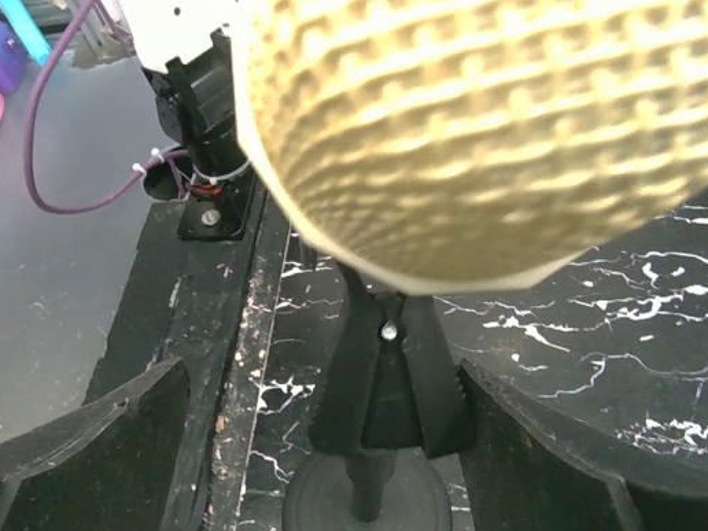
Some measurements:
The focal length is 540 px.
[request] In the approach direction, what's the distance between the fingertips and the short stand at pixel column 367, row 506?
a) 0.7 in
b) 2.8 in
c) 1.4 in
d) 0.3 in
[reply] c) 1.4 in
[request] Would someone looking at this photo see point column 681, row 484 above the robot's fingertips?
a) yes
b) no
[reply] b) no
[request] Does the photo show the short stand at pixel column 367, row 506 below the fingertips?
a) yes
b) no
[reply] a) yes
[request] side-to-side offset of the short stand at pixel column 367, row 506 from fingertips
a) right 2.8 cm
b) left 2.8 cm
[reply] a) right 2.8 cm
